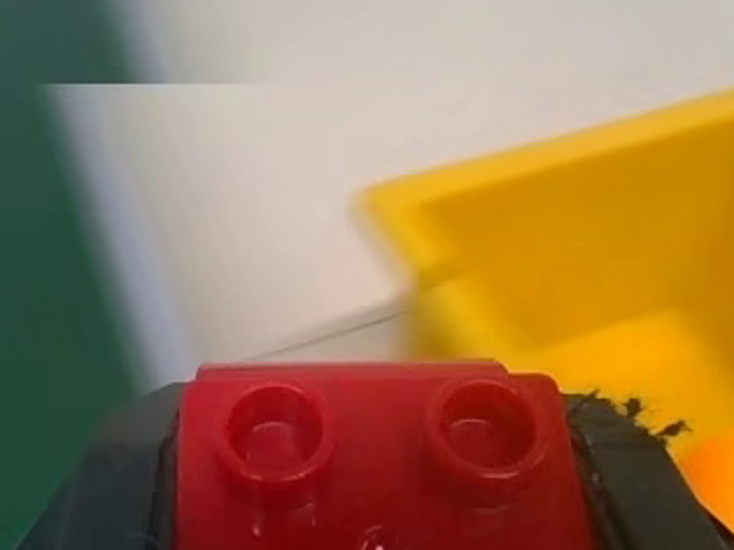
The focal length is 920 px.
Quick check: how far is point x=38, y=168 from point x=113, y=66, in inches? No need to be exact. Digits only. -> 2
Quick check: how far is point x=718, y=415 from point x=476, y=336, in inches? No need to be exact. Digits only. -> 4
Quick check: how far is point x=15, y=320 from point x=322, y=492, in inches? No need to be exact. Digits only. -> 6
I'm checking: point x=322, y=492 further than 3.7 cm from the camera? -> yep
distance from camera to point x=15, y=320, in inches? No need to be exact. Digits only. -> 8
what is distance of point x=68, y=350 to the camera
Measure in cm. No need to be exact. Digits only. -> 19
